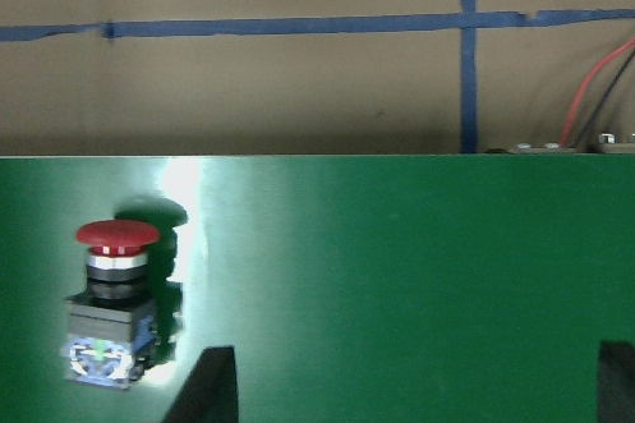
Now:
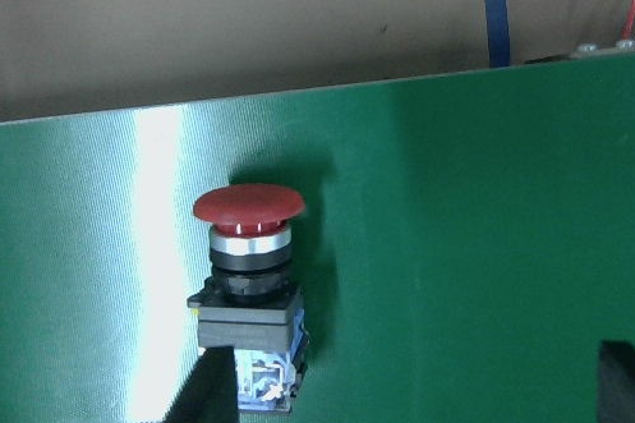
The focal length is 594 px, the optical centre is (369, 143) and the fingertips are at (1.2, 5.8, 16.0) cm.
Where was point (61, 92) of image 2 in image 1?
[126, 136]
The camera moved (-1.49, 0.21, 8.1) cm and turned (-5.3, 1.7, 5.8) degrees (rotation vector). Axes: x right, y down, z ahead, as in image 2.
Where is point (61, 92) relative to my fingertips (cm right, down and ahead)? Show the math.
Match in image 1: (126, 136)
Lens distortion: small
Corrected for the turn = (126, 136) rotated by (5.3, -1.7, -5.8) degrees = (102, 106)
Shift in x = 102 - 61 = 41 px
Pixels from centre = 102 - 369 = -267 px
Depth = (focal length * move right - pixels from centre * move ahead) / shift = (594 * (-1.49) - (-267) * 8.1) / 41 = (-885.06 - (-2162.7)) / 41 = 1277.64 / 41 = 31.2 cm
Right of the camera = (x - centre x) * depth / focal length = (61 - 369) * 31.2 / 594 = -16.2 cm
Down from the camera = (y - centre y) * depth / focal length = (92 - 143) * 31.2 / 594 = -2.7 cm
From the fingertips = (right, down, depth) - fingertips = (-16.2, -2.7, 31.2) - (1.2, 5.8, 16.0) = (-17.4, -8.5, 15.2) cm
Between the fingers? no
